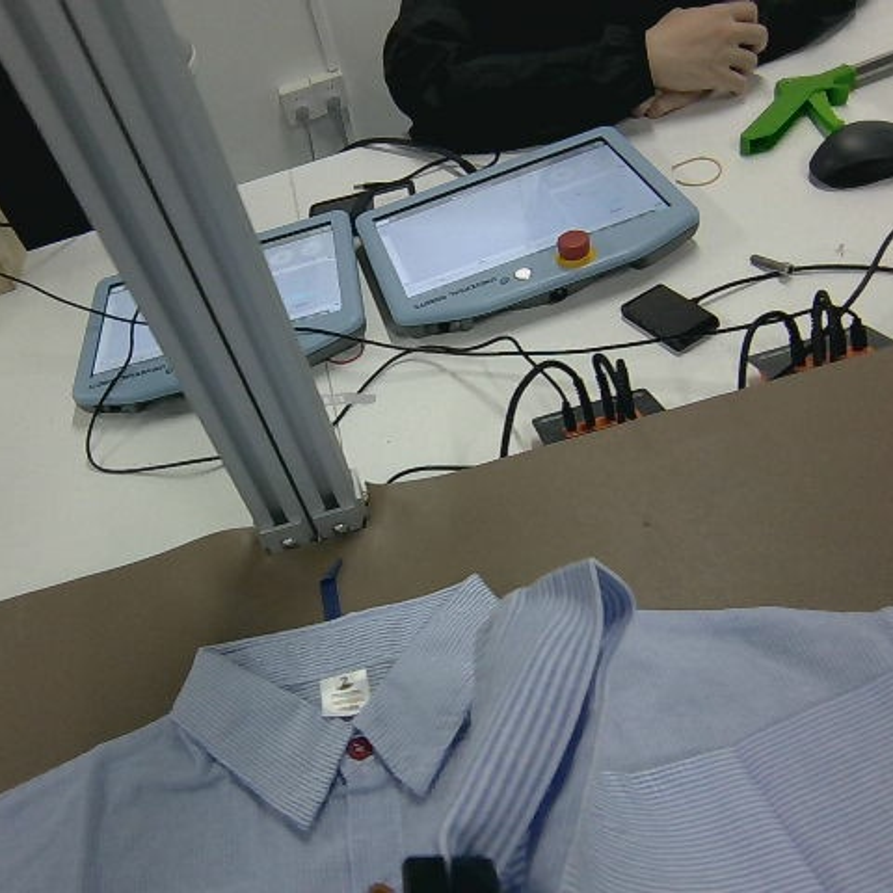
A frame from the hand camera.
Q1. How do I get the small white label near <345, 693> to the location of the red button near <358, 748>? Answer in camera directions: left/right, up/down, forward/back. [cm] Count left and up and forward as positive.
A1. (-0.7, -2.1, -2.4)

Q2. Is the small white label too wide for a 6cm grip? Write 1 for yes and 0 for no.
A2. 0

